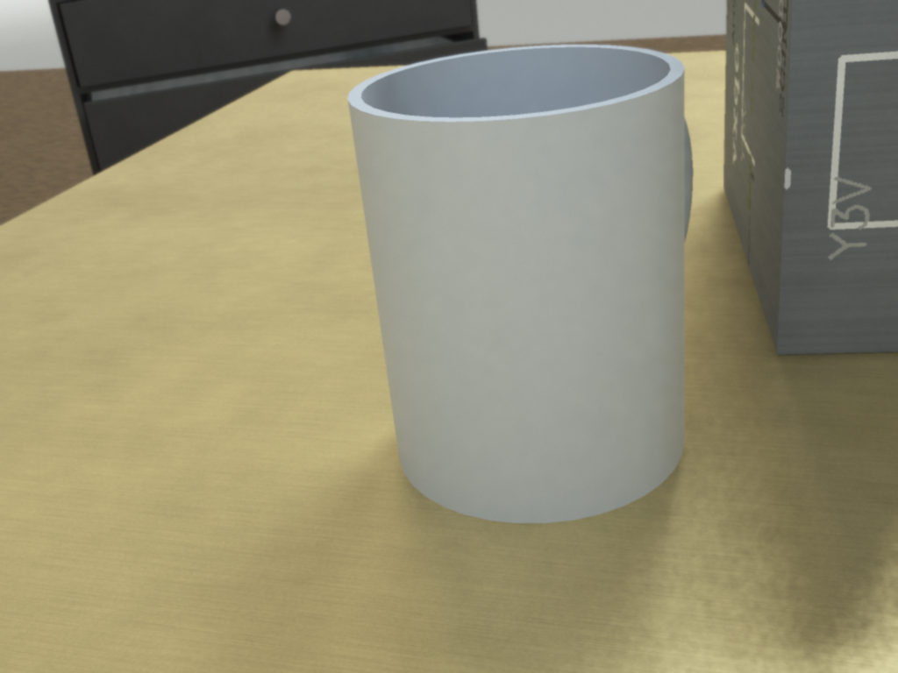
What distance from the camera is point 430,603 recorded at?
0.219 metres

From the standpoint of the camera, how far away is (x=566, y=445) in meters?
0.231

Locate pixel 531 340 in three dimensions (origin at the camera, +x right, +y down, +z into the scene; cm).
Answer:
(1.8, 0.1, 21.9)

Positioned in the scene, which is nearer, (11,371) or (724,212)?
(11,371)

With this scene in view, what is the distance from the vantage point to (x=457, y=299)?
0.721 ft

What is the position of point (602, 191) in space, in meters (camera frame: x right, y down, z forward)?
(0.031, -0.030, 0.208)

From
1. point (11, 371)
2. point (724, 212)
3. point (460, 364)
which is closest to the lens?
point (460, 364)

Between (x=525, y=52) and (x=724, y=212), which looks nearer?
(x=525, y=52)

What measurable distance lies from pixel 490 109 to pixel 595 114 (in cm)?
7.4

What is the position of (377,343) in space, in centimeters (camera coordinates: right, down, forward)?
(-2.4, 0.2, 33.8)

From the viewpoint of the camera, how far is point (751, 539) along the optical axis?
0.227 meters

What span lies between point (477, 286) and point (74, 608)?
0.382ft

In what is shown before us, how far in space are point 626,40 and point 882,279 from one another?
4.484m

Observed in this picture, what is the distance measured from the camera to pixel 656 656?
19.8 cm

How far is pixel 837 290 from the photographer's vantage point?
291mm

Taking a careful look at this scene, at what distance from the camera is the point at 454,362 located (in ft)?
0.747

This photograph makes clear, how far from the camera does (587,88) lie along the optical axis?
10.34 inches

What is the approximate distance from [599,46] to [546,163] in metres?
0.069

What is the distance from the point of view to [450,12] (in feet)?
5.687

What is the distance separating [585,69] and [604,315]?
0.076 metres

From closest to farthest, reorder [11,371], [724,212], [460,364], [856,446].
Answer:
[460,364], [856,446], [11,371], [724,212]

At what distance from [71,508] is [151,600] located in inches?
2.02
